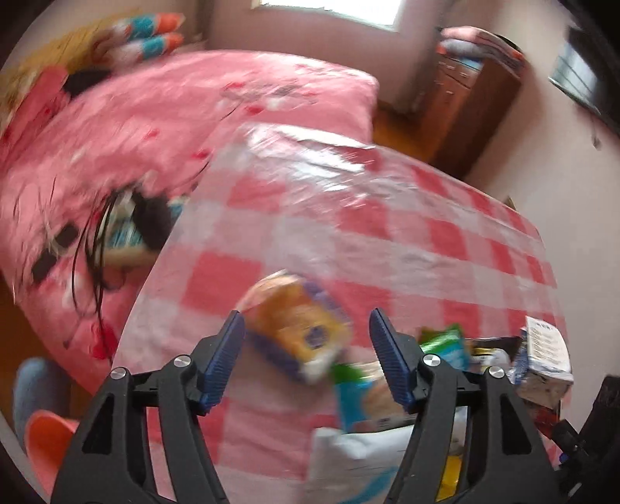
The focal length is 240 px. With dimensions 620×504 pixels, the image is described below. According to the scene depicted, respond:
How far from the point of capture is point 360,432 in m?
0.12

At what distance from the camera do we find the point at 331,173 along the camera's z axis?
0.28 meters

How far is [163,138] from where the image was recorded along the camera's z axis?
0.45 m

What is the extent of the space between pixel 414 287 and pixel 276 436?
17.4 centimetres

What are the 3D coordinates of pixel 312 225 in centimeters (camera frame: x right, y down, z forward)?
(0.6, -2.7, 22.9)

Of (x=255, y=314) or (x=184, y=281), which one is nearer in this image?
(x=255, y=314)

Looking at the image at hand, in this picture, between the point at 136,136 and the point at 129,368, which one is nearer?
the point at 129,368

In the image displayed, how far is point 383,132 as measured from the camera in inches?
64.79

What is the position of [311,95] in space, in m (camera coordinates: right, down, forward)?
(0.017, -0.516, 0.655)

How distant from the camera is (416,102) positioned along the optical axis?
1.76 meters

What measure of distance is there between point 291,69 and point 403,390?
122.7 centimetres

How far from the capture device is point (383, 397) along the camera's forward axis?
0.12 meters

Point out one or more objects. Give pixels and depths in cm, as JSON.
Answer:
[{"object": "orange-and-purple snack packet", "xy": [298, 333], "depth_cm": 15.4}]

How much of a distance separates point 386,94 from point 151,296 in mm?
2556

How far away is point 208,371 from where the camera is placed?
7.0cm

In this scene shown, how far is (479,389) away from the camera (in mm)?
57

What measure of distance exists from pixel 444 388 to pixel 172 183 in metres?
0.45

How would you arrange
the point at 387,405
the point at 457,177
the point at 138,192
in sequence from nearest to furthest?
the point at 387,405 < the point at 138,192 < the point at 457,177
